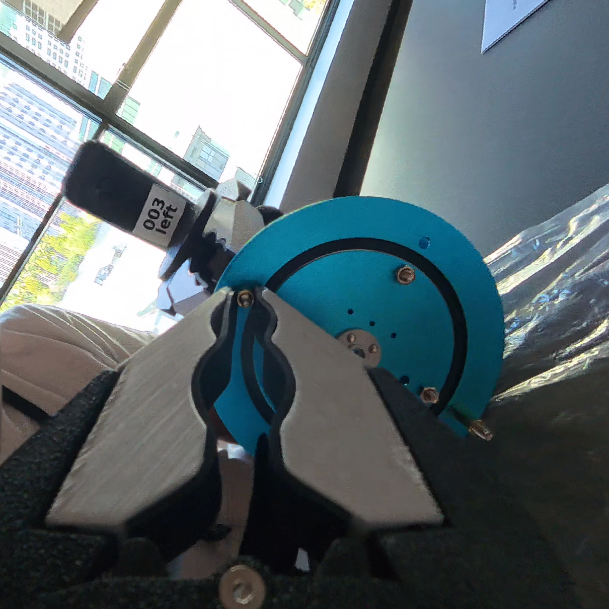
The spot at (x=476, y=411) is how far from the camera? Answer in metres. 0.162 metres
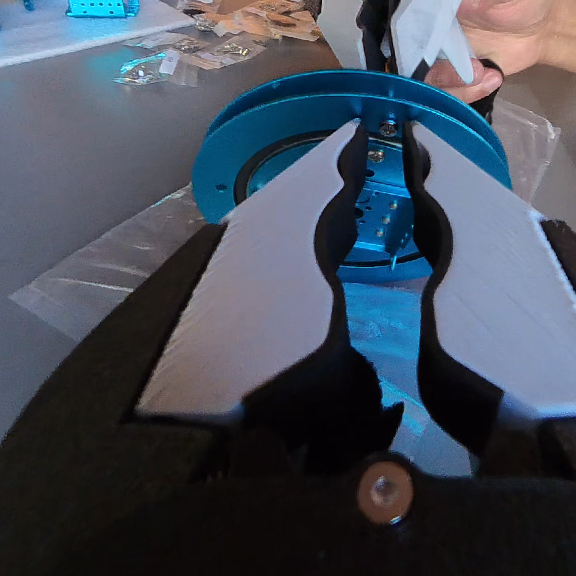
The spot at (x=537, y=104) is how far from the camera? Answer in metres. 0.353 metres
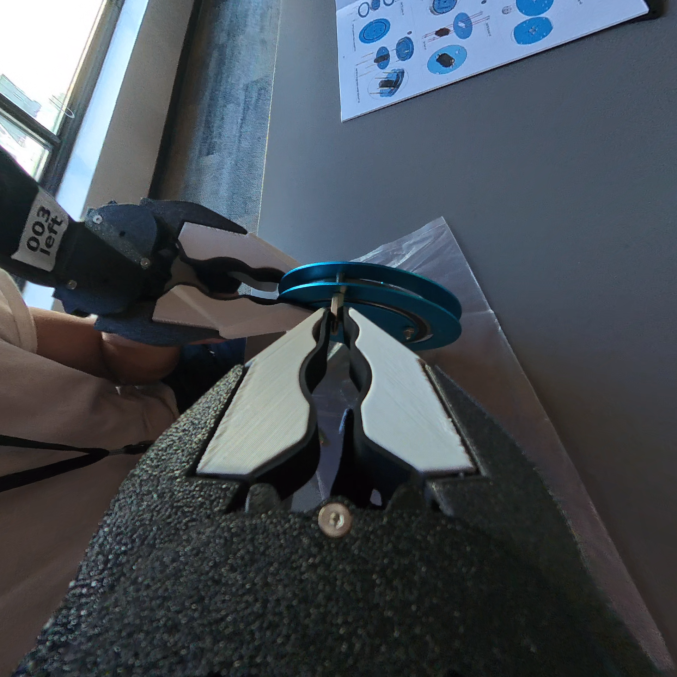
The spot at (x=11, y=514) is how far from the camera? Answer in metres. 0.210 metres
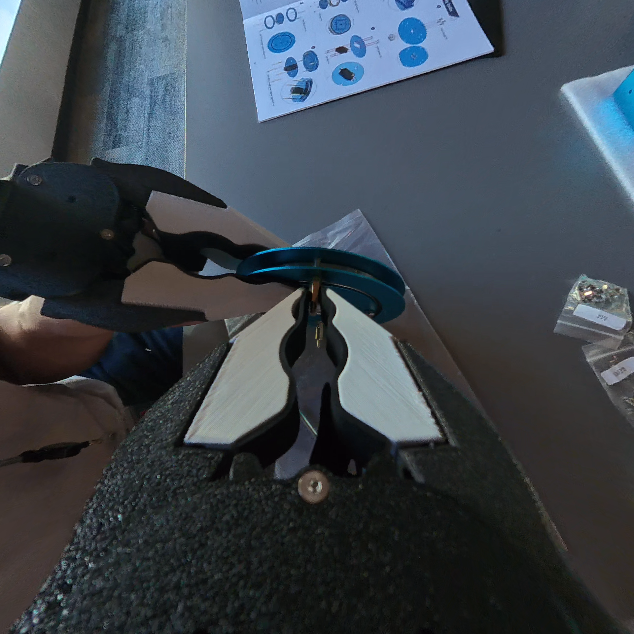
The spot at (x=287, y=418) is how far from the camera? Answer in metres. 0.070 metres
